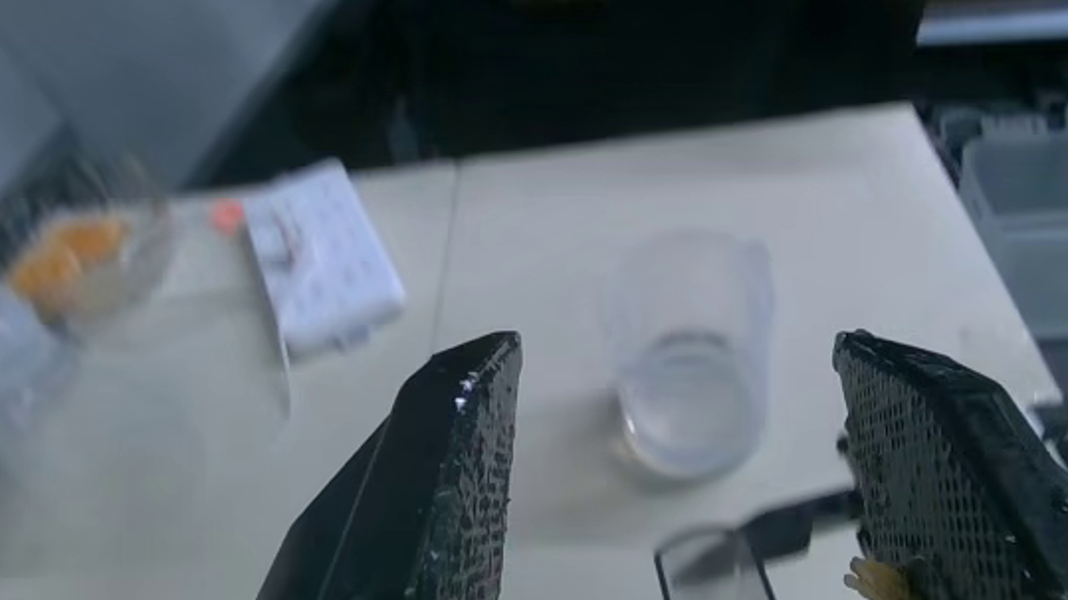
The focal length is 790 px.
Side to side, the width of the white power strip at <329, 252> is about 9 cm.
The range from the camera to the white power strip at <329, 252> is 58 cm.
